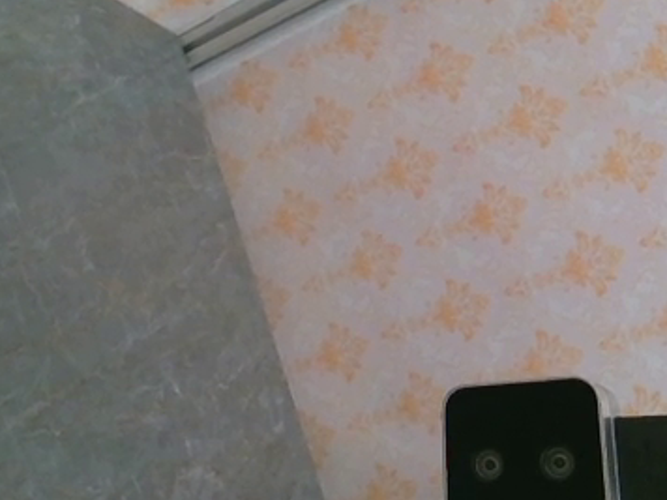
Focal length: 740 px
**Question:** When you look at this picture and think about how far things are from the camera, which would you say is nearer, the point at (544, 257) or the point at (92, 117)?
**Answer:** The point at (92, 117) is closer to the camera.

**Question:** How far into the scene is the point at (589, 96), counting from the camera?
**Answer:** 0.640 meters or so.

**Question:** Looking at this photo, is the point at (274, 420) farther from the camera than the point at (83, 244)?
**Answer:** Yes.

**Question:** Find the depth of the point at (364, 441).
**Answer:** That's 0.697 meters.

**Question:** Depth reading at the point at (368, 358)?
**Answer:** Looks like 0.701 meters.

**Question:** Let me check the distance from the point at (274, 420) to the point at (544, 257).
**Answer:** Straight line: 0.275 meters.

